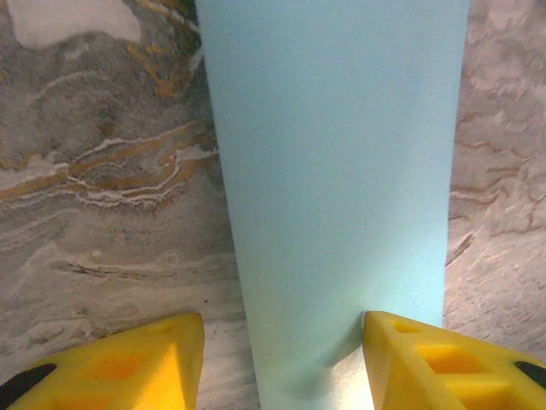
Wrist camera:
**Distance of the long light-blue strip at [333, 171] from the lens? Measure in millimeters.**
The estimated depth of the long light-blue strip at [333, 171] from the camera is 90 mm.

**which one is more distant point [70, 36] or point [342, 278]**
Of point [70, 36] and point [342, 278], the more remote from the camera is point [342, 278].

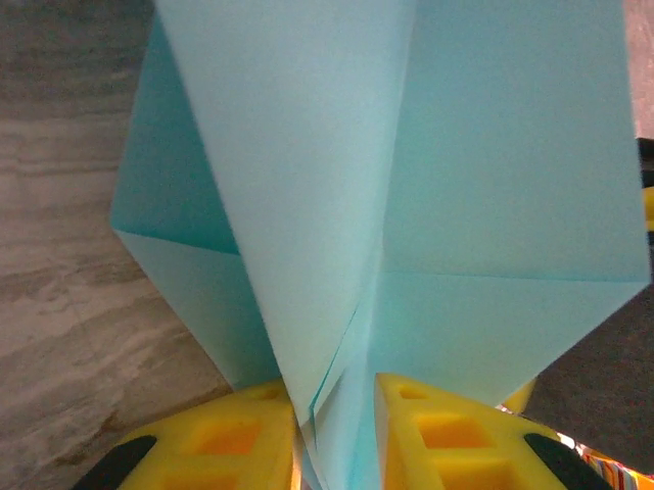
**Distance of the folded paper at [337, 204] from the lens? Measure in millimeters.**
The estimated depth of the folded paper at [337, 204] from the camera is 67 mm.

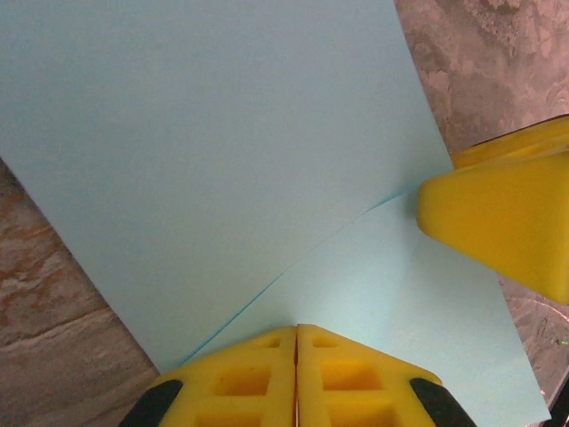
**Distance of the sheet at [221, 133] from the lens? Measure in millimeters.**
The estimated depth of the sheet at [221, 133] from the camera is 74 mm.

